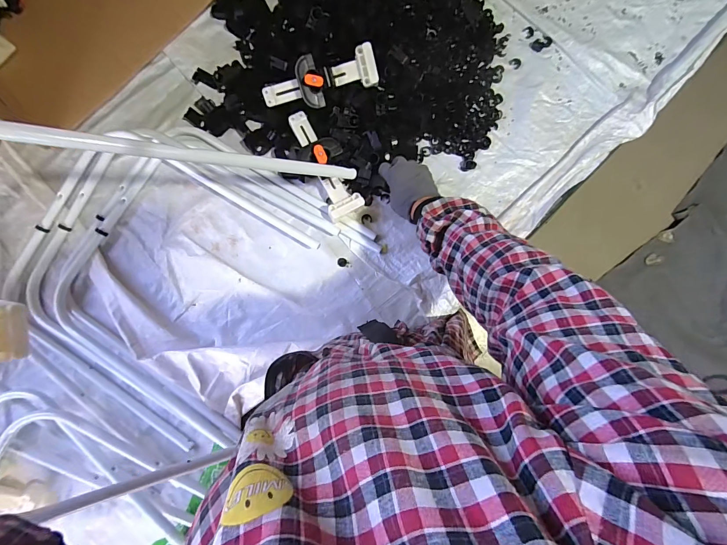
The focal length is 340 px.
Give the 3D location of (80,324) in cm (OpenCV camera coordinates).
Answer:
(-52.0, 9.5, 63.0)

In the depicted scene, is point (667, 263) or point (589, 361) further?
point (667, 263)

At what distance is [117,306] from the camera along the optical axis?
23.97 inches

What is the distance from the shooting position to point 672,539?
0.12 m

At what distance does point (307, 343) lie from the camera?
1.886ft

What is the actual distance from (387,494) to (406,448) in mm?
25

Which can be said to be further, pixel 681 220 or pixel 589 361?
pixel 681 220

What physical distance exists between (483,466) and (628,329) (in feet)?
0.54

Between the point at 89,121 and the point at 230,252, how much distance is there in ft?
1.23

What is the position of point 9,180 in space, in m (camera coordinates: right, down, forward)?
(-0.711, -0.184, 0.688)

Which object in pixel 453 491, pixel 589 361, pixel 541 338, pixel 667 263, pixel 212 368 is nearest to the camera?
pixel 453 491

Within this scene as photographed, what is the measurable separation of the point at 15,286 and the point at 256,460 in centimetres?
73.0

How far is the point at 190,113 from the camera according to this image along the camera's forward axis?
25.83 inches

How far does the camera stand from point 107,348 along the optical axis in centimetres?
62.5

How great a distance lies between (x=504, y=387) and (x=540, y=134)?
1.888 feet

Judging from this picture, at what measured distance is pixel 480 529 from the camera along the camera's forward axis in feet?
0.45

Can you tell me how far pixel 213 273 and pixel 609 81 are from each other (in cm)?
81.6

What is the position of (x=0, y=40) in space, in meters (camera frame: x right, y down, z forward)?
(-0.706, -0.451, 0.667)

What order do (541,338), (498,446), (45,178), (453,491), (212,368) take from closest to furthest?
(453,491) → (498,446) → (541,338) → (212,368) → (45,178)

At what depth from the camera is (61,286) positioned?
2.056 ft

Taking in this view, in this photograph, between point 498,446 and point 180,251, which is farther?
point 180,251

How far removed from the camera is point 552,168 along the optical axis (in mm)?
626

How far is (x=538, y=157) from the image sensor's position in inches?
24.81
